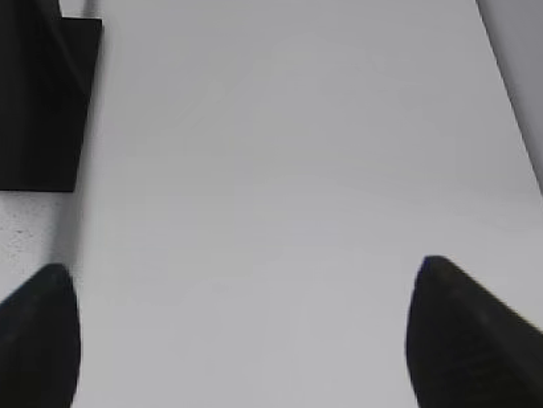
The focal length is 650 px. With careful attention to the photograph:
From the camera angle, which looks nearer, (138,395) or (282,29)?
(138,395)

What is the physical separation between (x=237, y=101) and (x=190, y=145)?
0.05 meters

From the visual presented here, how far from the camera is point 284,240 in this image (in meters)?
0.40

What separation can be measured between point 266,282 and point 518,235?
0.17m

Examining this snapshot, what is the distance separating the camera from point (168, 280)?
378 millimetres

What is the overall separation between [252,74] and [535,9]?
20.9 cm

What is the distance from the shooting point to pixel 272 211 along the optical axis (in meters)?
0.41

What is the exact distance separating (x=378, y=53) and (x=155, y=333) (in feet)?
0.91

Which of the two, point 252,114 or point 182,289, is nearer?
point 182,289

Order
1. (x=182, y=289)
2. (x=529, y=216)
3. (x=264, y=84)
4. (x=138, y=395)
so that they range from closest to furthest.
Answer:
(x=138, y=395) → (x=182, y=289) → (x=529, y=216) → (x=264, y=84)

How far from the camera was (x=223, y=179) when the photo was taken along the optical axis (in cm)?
42.1

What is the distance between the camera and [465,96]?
48.5 cm

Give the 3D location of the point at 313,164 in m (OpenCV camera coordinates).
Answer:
(0.028, -0.026, 0.436)

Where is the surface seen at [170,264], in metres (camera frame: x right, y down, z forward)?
(-0.060, 0.035, 0.384)

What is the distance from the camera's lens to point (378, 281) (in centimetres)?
39.2

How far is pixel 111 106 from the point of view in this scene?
17.53 inches

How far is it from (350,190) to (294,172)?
0.04 metres

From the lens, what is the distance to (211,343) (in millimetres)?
359

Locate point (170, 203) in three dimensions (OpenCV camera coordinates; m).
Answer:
(-0.064, 0.000, 0.407)

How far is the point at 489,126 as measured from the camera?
0.47 m

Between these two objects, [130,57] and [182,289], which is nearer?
[182,289]

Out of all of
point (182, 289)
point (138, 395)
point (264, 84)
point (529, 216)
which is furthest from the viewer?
point (264, 84)

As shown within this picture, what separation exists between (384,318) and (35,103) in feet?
0.83
